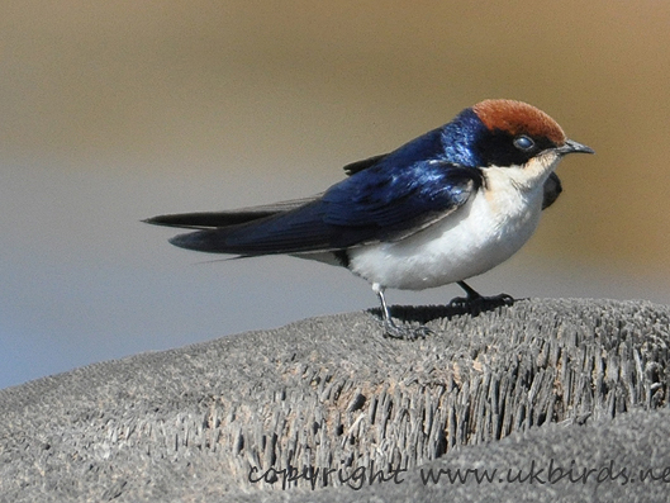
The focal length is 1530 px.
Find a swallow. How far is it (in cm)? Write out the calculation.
Pixel: (412, 207)
Opposite edges: (176, 245), (590, 150)
Span in the image = sqrt((590 - 176)^2 + (245 - 150)^2) = 425 px
Physical span ≈ 11.5 cm
Distance = focal length * physical span / span in the image = 1530 * 11.5 / 425 = 41.4 cm
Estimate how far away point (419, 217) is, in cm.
40.9
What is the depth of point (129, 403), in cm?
36.6
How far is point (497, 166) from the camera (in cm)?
41.3
